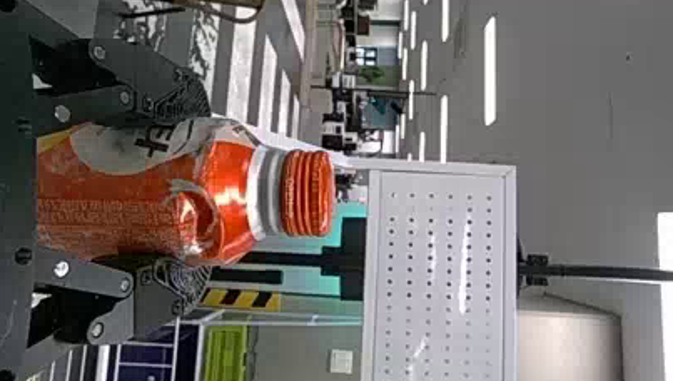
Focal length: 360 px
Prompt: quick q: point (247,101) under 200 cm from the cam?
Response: no

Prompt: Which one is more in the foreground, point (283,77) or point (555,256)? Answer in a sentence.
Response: Comparing point (283,77) with point (555,256), the nearer to the camera is point (555,256).

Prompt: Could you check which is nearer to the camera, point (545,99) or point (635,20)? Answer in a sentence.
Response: Comparing point (545,99) and point (635,20), the smaller distance from the camera belongs to point (635,20).

